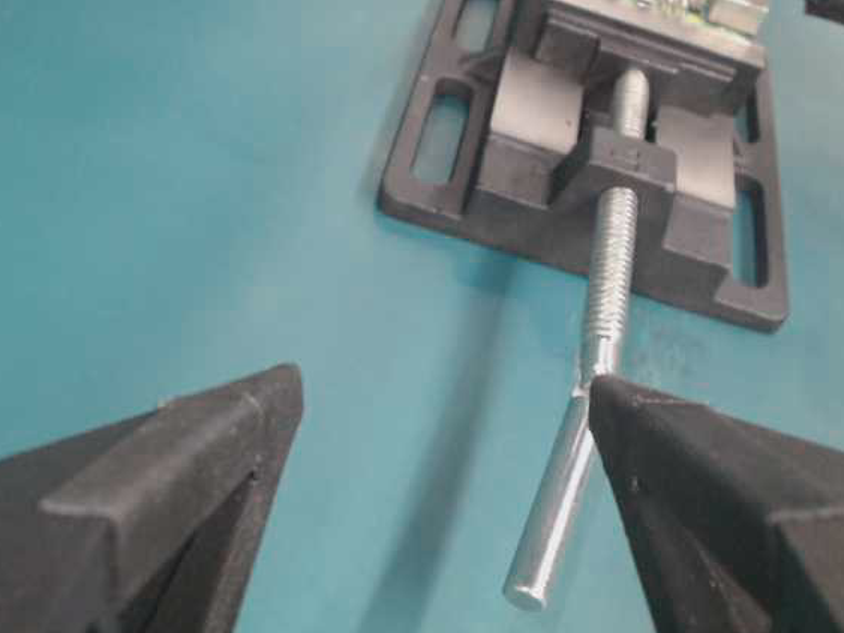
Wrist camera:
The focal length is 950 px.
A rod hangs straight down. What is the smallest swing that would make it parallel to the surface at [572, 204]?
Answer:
5 deg
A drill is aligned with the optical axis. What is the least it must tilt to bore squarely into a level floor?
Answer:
41 deg
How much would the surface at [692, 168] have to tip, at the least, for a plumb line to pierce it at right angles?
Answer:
1 deg
